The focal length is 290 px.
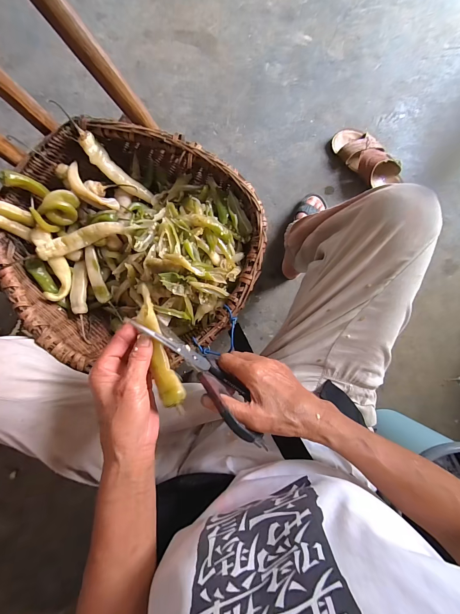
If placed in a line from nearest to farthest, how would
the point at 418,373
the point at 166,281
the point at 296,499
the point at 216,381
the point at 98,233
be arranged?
the point at 296,499
the point at 216,381
the point at 166,281
the point at 98,233
the point at 418,373

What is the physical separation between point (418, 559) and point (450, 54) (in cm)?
111.4

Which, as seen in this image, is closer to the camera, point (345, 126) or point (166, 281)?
point (166, 281)

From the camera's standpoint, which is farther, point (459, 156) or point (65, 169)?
point (459, 156)

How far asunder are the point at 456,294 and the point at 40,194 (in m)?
1.05

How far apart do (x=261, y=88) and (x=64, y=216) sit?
66.8 cm

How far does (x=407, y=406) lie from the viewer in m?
0.90

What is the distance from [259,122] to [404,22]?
45.2 centimetres

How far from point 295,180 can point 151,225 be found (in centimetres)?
52.9

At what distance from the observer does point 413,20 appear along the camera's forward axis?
76.0 cm

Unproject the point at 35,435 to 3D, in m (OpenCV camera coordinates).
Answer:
(-0.227, 0.149, 0.335)

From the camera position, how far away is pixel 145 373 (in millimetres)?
288

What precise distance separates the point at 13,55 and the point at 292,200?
84.4 cm

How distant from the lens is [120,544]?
0.27 meters

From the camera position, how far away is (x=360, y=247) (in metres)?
0.36

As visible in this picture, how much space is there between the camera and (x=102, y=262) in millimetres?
468

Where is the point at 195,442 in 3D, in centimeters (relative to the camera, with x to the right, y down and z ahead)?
(-5.3, 20.8, 44.2)

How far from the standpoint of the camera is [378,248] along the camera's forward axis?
349mm

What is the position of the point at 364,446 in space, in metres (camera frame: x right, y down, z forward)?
(0.140, 0.145, 0.301)

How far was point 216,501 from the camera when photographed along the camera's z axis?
325 mm

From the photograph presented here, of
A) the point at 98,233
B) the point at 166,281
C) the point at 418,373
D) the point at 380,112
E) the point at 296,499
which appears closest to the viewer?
the point at 296,499

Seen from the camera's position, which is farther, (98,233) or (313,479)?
(98,233)

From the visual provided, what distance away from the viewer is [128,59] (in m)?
0.78
